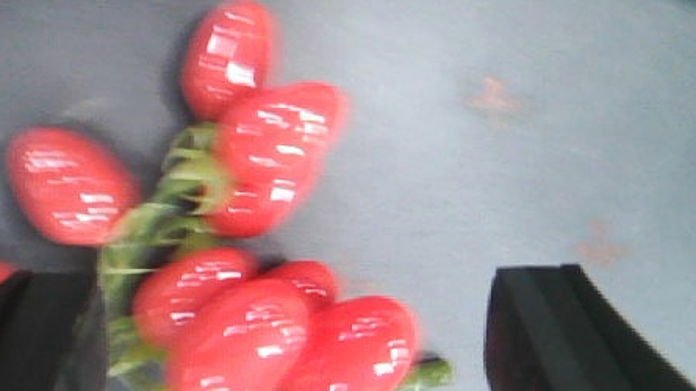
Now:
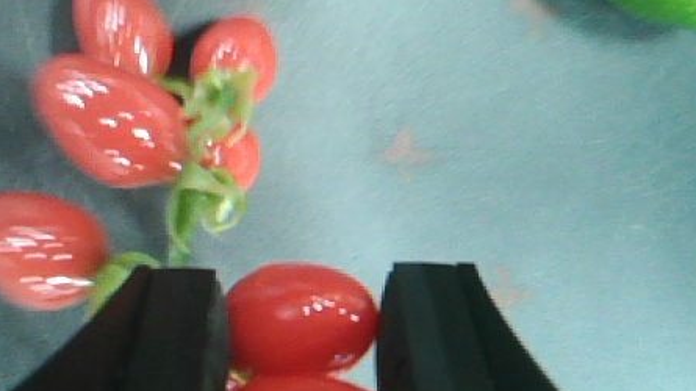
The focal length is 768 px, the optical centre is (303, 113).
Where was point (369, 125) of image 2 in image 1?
[459, 72]
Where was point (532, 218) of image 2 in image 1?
[626, 172]
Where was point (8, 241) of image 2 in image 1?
moved
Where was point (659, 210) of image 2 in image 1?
out of view
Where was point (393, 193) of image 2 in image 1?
[484, 140]
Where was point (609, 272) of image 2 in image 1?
out of view
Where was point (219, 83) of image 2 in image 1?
moved
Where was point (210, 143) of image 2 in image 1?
moved
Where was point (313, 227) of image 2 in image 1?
[406, 170]
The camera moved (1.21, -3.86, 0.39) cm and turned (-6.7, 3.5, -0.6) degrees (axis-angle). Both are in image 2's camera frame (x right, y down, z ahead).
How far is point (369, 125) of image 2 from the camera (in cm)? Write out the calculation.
Same point in image 1: (459, 72)
Lens distortion: small
Corrected for the turn = (459, 72) rotated by (6.7, -3.5, 0.6) degrees = (413, -17)
Parallax in y = -17 - 125 = -142 px
Pixels from centre = -17 - 113 = -130 px
Depth = (focal length * move down - pixels from centre * move ahead) / parallax = (768 * (-3.86) - (-130) * 0.39) / (-142) = (-2964.48 - (-50.7)) / (-142) = -2913.78 / (-142) = 20.5 cm
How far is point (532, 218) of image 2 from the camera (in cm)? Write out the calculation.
Same point in image 1: (626, 172)
Lens distortion: small
Corrected for the turn = (626, 172) rotated by (6.7, -3.5, 0.6) degrees = (571, 85)
Parallax in y = 85 - 218 = -133 px
Pixels from centre = 85 - 113 = -28 px
Depth = (focal length * move down - pixels from centre * move ahead) / parallax = (768 * (-3.86) - (-28) * 0.39) / (-133) = (-2964.48 - (-10.92)) / (-133) = -2953.56 / (-133) = 22.2 cm
